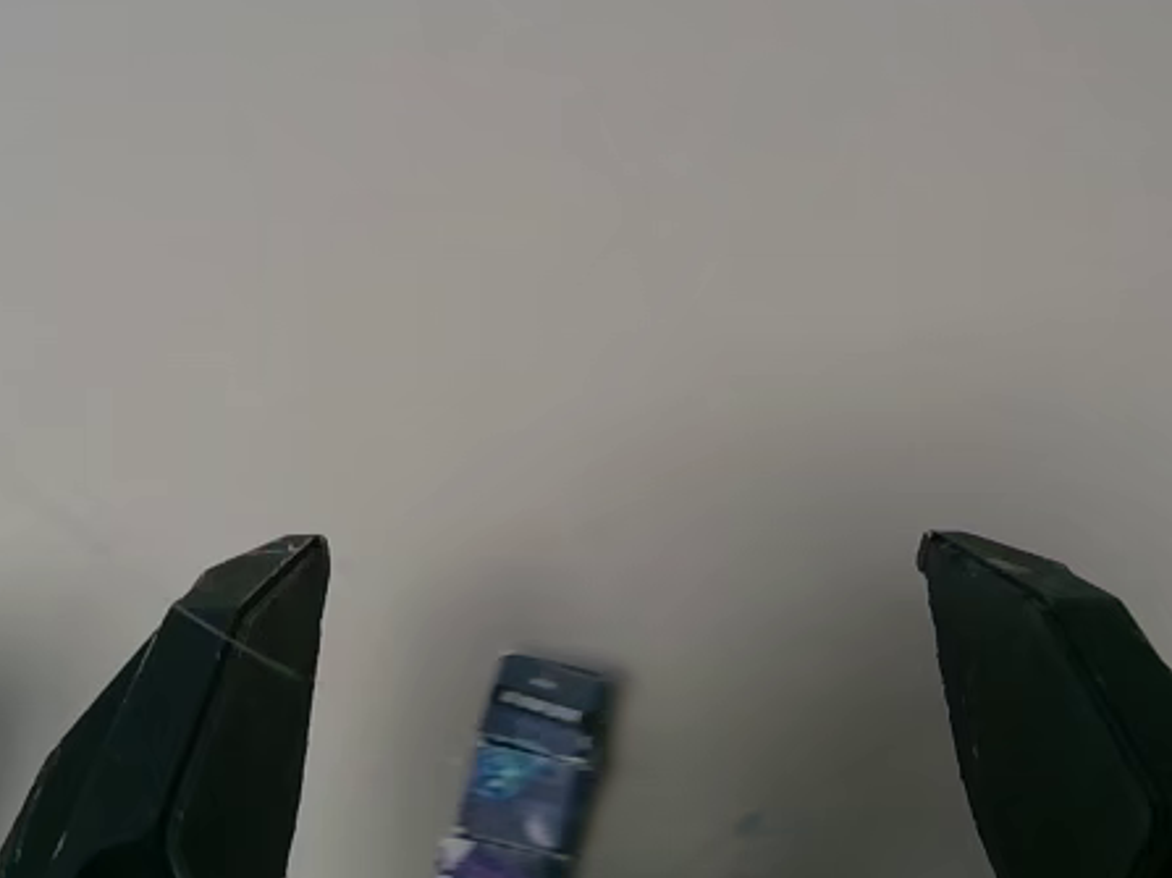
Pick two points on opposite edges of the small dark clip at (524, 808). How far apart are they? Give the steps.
Actual size ~ 1.8 cm
Opposite edges: (461, 792), (586, 825)
Apparent size = sqrt((586 - 461)**2 + (825 - 792)**2) = 129 px
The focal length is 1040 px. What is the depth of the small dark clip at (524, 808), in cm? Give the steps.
Depth = focal length * actual size / apparent size = 1040 * 1.8 / 129 = 14.5 cm
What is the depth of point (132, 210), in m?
0.208
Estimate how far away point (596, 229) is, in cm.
19.3
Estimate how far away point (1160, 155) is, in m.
0.186
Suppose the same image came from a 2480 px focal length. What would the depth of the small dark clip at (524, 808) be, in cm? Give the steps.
Depth = focal length * actual size / apparent size = 2480 * 1.8 / 129 = 34.6 cm
